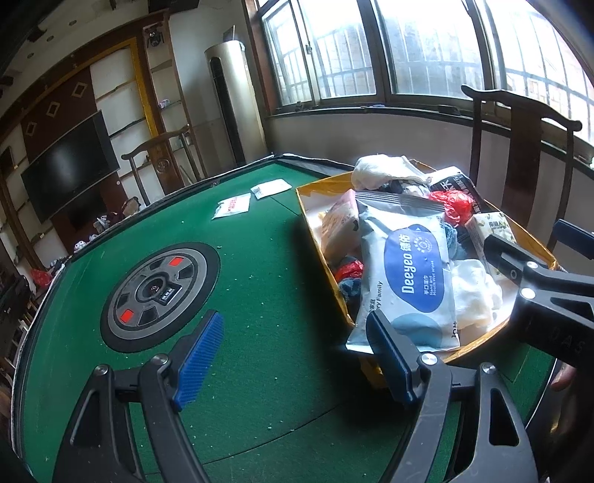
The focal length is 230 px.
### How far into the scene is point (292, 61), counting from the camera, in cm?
Roughly 154.6 cm.

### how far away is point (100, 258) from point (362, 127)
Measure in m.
Roughly 1.334 m.

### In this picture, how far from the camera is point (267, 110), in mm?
Roughly 1926 mm.

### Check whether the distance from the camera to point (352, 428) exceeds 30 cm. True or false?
False.

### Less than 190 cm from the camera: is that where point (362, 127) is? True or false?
True.

